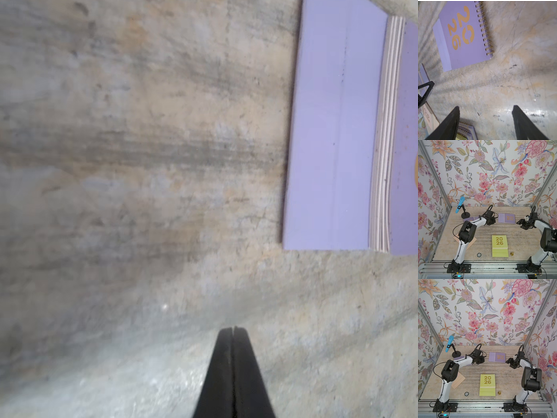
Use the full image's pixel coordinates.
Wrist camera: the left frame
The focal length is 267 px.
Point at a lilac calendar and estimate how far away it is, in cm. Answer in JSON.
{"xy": [380, 140], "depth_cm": 18.7}
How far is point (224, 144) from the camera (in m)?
0.129
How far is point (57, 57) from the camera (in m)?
0.094
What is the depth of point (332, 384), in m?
0.176
